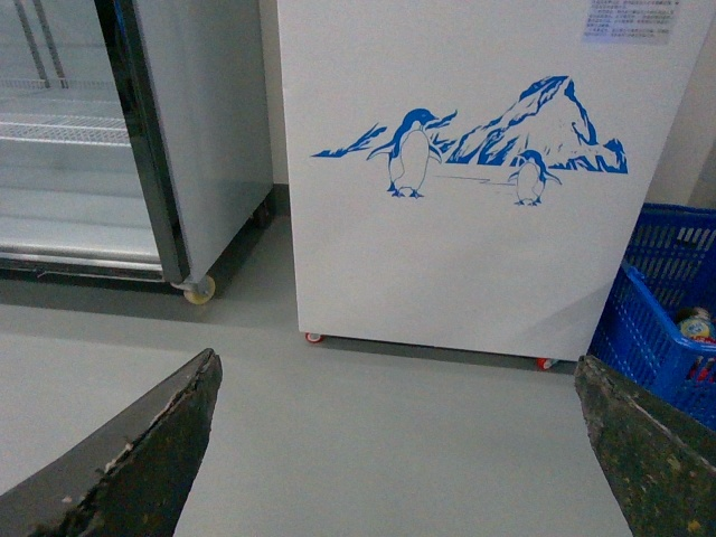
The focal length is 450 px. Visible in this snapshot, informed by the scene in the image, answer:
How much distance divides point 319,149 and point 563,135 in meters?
0.33

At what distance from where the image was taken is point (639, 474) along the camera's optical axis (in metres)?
0.08

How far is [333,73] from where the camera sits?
0.60 m

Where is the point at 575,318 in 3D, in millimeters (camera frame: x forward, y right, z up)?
(727, 356, -71)

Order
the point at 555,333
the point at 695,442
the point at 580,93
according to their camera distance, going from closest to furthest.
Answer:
the point at 695,442 → the point at 580,93 → the point at 555,333

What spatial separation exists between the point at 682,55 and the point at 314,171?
48.0 centimetres

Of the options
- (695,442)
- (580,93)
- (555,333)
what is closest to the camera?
(695,442)

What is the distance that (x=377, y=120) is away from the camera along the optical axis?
0.61 metres

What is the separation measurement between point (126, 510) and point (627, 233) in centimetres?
71.0

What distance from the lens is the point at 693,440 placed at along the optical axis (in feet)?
0.23

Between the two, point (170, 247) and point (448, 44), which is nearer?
point (448, 44)

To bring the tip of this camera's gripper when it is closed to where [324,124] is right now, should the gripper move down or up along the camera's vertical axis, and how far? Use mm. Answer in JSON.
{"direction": "up", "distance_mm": 233}

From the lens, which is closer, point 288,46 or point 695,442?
point 695,442

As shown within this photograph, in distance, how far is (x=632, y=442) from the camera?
3.18 inches

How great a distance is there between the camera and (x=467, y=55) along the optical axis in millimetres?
567

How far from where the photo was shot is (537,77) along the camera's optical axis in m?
0.56

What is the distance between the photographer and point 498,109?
580 mm

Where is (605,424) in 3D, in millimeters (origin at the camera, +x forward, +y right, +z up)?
(88, 49, -30)

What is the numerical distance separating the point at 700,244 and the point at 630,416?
0.98 metres

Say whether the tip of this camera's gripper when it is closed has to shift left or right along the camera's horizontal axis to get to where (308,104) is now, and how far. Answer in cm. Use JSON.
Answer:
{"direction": "left", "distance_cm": 7.7}

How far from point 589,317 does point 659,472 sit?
725 mm

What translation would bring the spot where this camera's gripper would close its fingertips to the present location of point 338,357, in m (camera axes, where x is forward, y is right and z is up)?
(0.725, -0.044, -0.132)

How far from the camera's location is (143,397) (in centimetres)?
8.1

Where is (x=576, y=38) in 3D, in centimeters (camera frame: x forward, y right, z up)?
(53.1, 26.3, 28.3)

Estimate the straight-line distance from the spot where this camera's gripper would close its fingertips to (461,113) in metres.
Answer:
0.56
